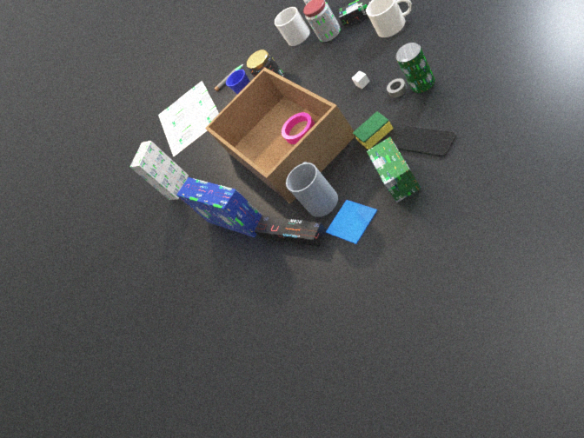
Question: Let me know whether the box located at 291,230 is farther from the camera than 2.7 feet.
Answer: Yes.

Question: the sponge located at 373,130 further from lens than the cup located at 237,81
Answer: No.

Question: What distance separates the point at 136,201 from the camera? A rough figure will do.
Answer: Around 6 feet.

